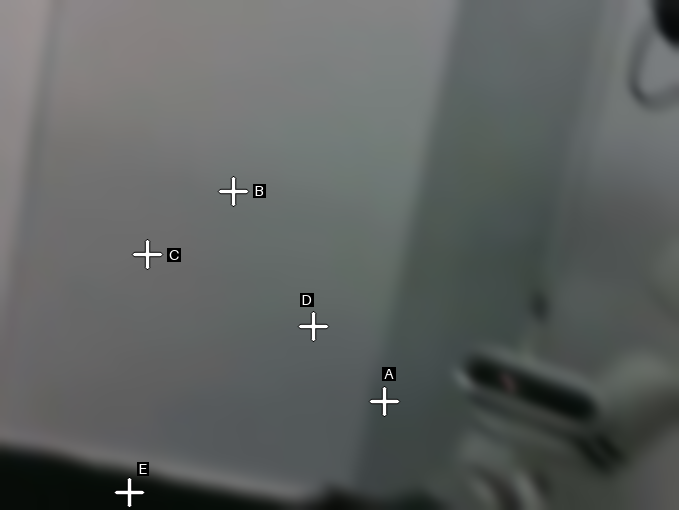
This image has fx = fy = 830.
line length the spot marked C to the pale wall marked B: 0.120 m.
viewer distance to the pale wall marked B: 0.957 m.
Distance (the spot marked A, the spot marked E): 0.321 m.
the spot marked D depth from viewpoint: 0.999 m.
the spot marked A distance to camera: 1.039 m.
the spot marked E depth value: 0.903 m.
